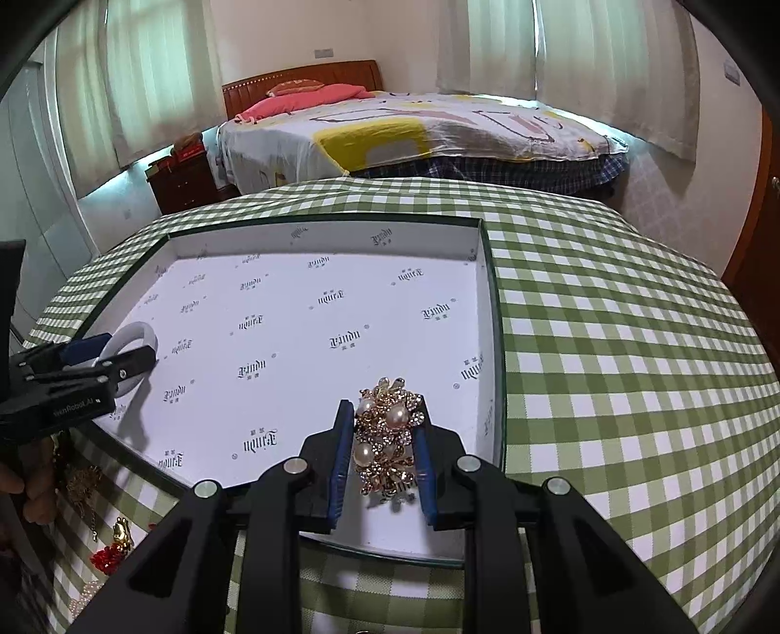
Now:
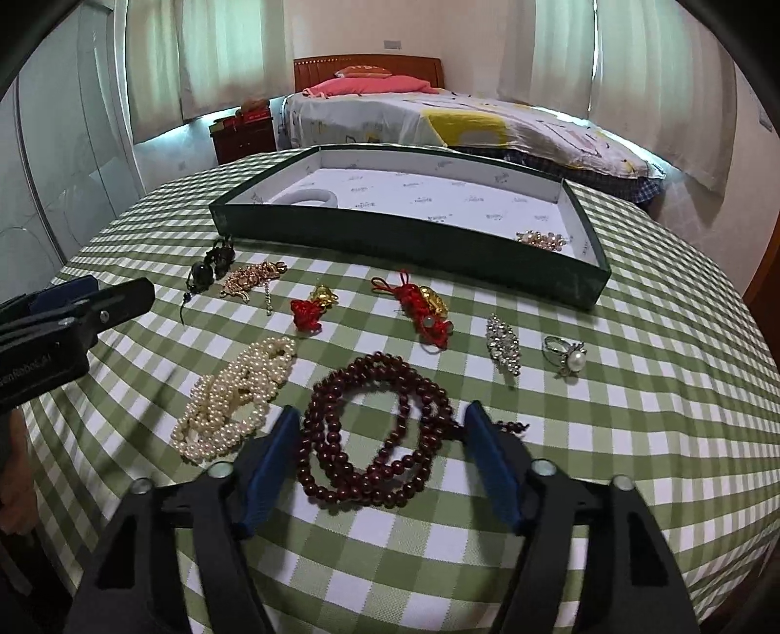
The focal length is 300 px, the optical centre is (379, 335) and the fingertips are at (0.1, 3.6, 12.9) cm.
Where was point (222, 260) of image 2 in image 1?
[60, 463]
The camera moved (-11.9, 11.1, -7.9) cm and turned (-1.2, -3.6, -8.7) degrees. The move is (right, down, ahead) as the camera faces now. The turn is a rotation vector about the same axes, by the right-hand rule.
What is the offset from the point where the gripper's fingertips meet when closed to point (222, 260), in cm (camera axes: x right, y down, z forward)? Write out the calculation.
Match in image 1: (60, 463)
Lens distortion: too large to triangulate
Estimated depth ~ 20.6 cm
Right of the camera ~ -12.4 cm
Down from the camera ~ -5.9 cm
From the fingertips = (right, down, depth) - fingertips = (-12.4, -5.9, 20.6) - (0.1, 3.6, 12.9) = (-12.5, -9.5, 7.7) cm
Would closing now pinch that exact spot? no
